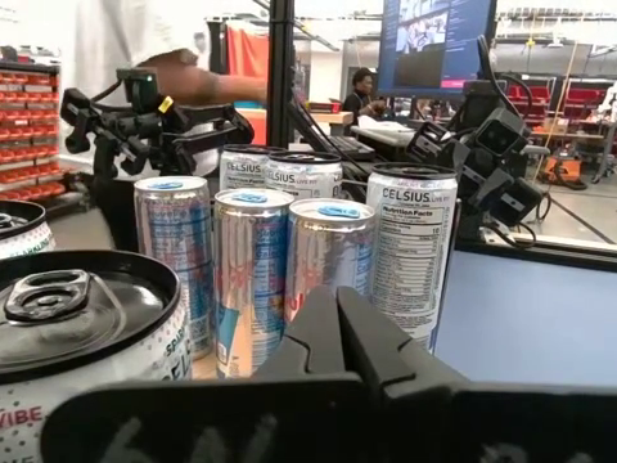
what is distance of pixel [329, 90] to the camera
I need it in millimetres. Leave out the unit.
4703
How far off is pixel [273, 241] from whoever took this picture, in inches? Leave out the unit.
10.3
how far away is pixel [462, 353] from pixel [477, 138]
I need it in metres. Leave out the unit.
0.299
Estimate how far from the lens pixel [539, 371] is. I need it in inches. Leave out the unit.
17.0
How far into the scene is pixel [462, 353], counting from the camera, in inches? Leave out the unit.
18.0
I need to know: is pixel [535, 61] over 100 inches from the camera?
yes
